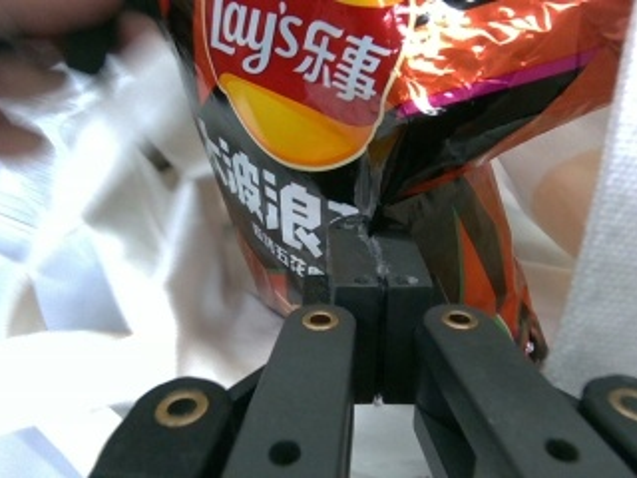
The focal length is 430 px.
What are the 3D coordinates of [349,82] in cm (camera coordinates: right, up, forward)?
(0.7, 3.7, 10.2)

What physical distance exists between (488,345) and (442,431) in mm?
18

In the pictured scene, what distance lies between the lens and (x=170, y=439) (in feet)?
0.172

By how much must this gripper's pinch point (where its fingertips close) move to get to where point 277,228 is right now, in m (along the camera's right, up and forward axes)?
(-0.027, 0.010, 0.021)

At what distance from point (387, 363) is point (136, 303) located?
7.50 inches

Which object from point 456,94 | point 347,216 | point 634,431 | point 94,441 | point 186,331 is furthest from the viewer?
point 186,331

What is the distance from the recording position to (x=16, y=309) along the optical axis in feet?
0.826

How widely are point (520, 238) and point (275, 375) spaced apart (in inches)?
8.04

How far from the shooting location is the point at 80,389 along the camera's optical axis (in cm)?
20.5

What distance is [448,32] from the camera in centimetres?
9.4

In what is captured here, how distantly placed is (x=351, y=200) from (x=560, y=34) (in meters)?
0.059

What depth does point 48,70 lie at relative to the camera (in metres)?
0.176

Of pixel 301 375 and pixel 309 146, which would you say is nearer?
pixel 301 375

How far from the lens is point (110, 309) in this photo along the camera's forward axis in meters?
0.240

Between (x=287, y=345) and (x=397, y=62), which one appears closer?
(x=287, y=345)

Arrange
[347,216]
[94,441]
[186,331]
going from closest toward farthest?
[347,216] < [94,441] < [186,331]

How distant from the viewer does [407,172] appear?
8.9 centimetres

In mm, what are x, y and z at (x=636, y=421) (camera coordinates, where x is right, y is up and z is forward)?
(39, -23, 51)

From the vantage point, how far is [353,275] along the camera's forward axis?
8.3cm

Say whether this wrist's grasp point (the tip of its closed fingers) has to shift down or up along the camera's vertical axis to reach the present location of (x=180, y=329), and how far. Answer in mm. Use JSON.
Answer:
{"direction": "down", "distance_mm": 39}

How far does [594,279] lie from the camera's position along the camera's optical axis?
7.7cm

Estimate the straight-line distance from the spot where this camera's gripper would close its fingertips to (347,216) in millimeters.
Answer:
17

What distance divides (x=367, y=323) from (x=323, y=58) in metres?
0.064

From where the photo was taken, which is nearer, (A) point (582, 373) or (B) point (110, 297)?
(A) point (582, 373)

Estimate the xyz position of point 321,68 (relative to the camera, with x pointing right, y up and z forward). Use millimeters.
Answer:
(1, 42, 106)

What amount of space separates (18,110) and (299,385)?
0.584ft

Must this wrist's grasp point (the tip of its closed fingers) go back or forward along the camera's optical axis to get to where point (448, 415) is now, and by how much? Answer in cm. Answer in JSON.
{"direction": "back", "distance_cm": 4.3}
